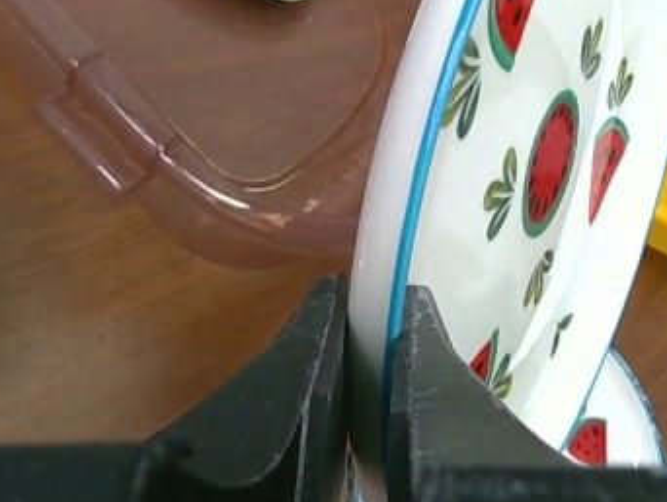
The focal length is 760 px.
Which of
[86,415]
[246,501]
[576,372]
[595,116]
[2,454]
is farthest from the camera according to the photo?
[86,415]

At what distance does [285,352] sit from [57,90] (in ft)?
0.69

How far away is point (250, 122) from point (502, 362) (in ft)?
0.94

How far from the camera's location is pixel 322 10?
502mm

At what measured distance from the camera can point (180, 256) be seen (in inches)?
17.09

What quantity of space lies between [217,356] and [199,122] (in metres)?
0.14

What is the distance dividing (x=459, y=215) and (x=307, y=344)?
0.220ft

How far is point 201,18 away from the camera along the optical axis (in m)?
0.47

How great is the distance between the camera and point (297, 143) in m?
0.47

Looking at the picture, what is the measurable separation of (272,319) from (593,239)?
0.22 metres

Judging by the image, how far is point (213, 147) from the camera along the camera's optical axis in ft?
1.49

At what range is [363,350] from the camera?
118 millimetres

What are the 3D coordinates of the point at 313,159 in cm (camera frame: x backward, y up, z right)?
(-47.3, 5.7, -1.2)

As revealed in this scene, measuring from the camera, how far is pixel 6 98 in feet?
1.39

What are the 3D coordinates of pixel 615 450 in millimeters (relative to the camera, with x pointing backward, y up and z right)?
(-459, -121, 172)

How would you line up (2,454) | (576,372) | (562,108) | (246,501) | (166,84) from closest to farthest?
(2,454), (246,501), (562,108), (576,372), (166,84)

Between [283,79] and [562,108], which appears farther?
[283,79]

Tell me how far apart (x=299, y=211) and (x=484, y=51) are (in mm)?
318

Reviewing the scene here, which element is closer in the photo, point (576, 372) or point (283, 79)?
point (576, 372)

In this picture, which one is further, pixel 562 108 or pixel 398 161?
pixel 562 108

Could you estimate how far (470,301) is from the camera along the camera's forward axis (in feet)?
0.61

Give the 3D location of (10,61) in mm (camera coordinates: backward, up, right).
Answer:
(-429, 105, -177)

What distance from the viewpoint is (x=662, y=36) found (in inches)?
9.52
